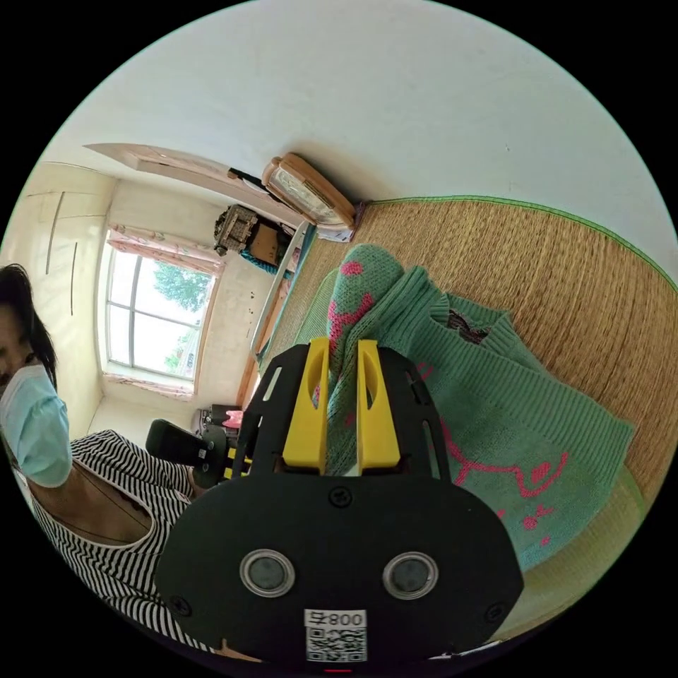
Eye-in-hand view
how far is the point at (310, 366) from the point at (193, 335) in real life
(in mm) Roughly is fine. About 3491 mm
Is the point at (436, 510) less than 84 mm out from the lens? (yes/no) Yes
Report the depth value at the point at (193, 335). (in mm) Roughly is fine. About 2653 mm
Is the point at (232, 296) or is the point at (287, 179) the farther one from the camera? The point at (232, 296)
